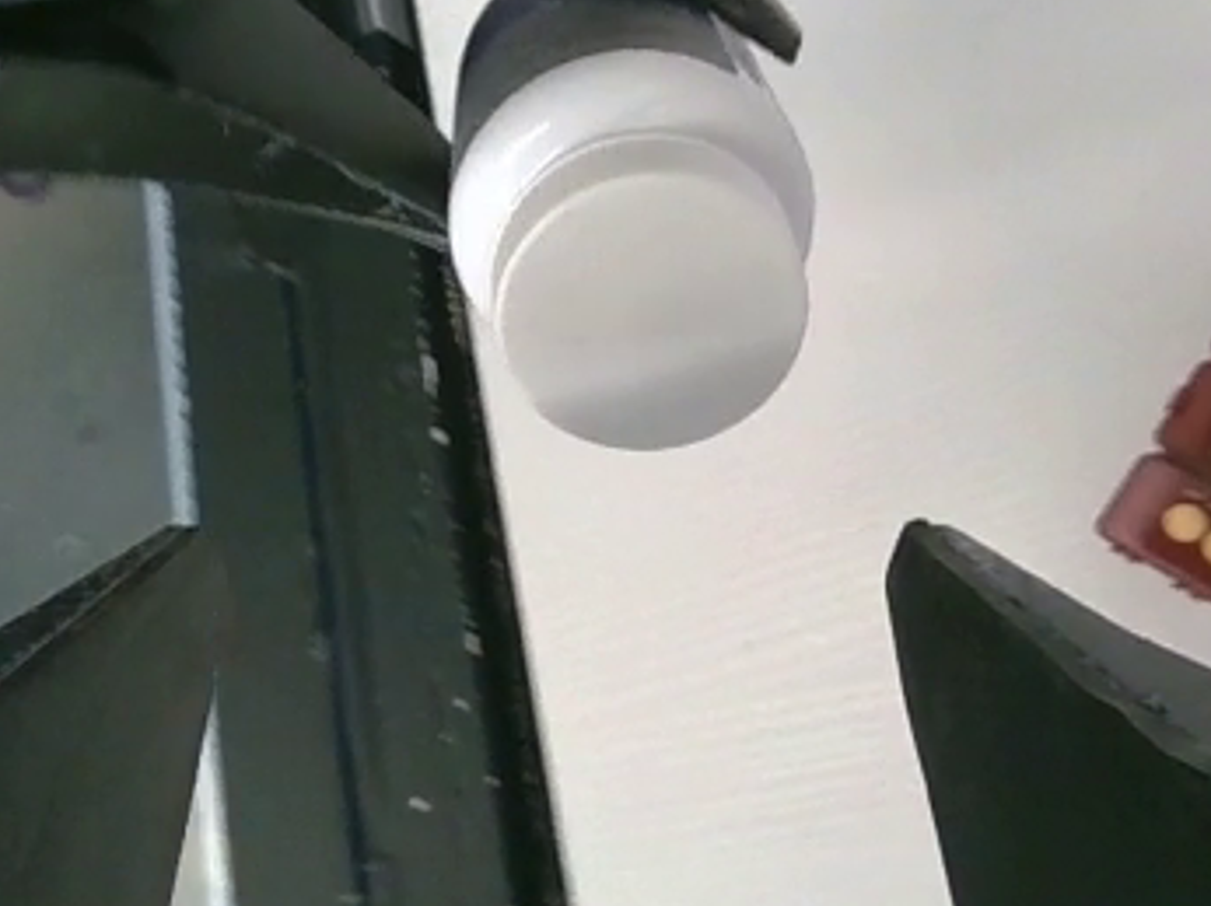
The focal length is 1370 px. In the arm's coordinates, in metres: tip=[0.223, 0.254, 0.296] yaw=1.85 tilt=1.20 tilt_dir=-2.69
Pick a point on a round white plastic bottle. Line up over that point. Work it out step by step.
Round white plastic bottle: pixel (631, 208)
Where the gripper would land: (974, 697)
Offset right in the picture ≈ 0.009 m (measured parallel to the ground, though from here the point appears left of the landing spot)
Offset up in the picture ≈ 0.041 m
Picture right, in the arm's axes = (cos(yaw), sin(yaw)) = (cos(1.85), sin(1.85)) = (-0.276, 0.961)
Picture up, in the arm's axes = (-sin(yaw), cos(yaw)) = (-0.961, -0.276)
Move = offset right × picture right + offset up × picture up = 0.009 × (-0.276, 0.961) + 0.041 × (-0.961, -0.276) = (-0.042, -0.003) m
Target = tip + move = (0.223, 0.254) + (-0.042, -0.003) = (0.181, 0.251) m
Length of the move = √((-0.042)² + (-0.003)²) = 0.042 m
Lined up to begin with (within 0.02 m)? 0.042 ≥ 0.02, so no
